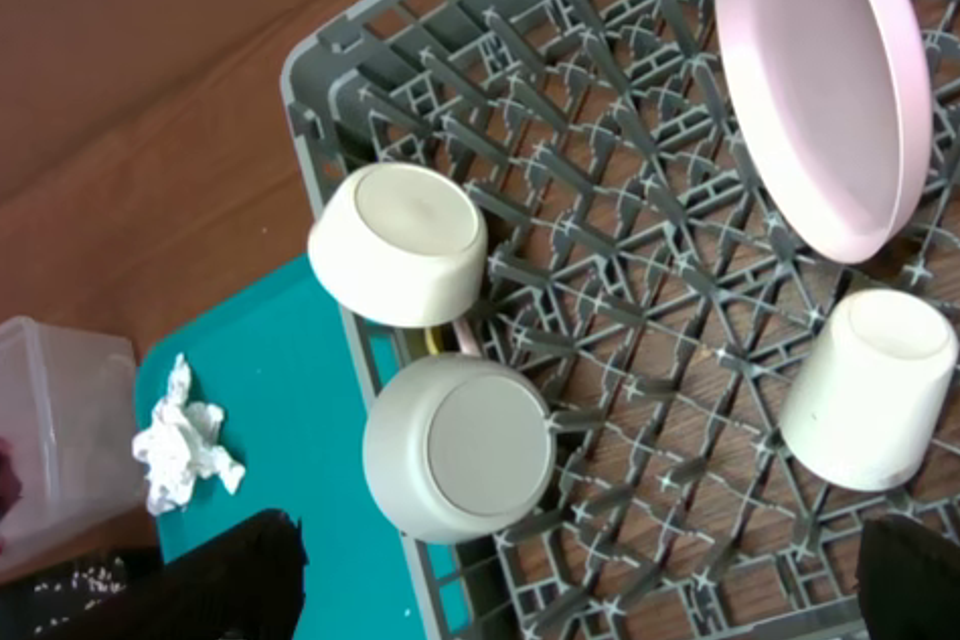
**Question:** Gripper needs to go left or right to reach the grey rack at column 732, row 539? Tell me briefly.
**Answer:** Right, that's it.

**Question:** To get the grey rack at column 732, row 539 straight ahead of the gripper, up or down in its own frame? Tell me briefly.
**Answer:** It's down in the gripper's frame.

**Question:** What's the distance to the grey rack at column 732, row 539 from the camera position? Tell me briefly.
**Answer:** It's 398 millimeters away.

